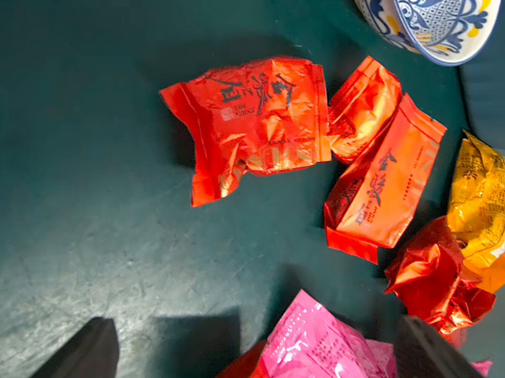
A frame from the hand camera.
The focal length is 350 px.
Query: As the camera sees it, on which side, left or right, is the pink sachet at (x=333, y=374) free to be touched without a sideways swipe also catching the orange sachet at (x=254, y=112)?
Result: right
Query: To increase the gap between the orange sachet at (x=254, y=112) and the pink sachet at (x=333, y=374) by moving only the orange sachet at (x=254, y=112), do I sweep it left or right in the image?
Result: left
